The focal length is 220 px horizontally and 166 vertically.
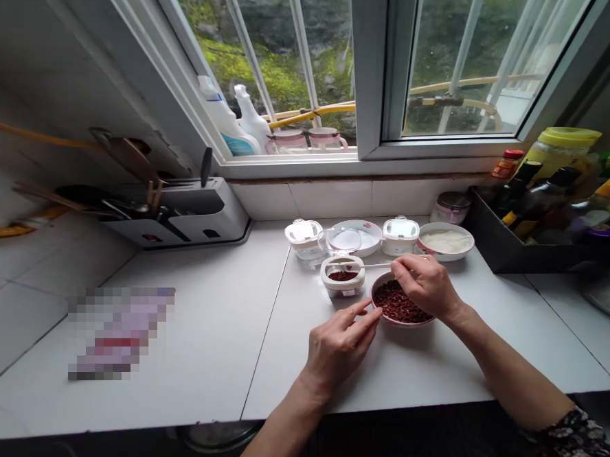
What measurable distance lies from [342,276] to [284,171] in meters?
0.338

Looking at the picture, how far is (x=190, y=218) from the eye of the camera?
52.4 cm

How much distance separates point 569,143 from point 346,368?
589mm

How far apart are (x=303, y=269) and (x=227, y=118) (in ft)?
1.602

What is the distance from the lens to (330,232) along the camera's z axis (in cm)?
49.6

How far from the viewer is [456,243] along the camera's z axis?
0.395 meters

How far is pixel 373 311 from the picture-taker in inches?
12.00

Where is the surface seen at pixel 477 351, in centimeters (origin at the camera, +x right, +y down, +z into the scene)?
(20.6, 20.1, 21.8)

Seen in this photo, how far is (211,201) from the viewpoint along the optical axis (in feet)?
1.682

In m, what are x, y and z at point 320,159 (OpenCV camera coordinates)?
(0.038, -0.213, 0.512)

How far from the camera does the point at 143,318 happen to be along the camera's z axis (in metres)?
0.473

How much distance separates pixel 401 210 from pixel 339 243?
9.30 inches

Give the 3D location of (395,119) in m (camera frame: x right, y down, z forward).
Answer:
(0.192, -0.311, 0.426)

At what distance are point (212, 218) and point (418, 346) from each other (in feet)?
1.640

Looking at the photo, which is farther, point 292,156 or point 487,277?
point 292,156

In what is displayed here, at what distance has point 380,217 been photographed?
1.857 feet

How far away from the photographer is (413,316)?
0.987 feet

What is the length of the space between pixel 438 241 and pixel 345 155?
0.341 metres

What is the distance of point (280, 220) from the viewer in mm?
659
